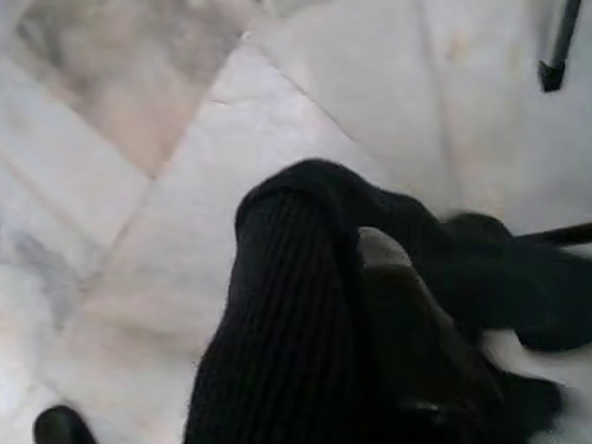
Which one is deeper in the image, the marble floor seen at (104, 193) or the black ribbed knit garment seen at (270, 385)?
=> marble floor
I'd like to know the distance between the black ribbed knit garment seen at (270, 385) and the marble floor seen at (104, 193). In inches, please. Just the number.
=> 27.0
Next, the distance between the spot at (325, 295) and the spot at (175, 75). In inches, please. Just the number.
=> 27.6
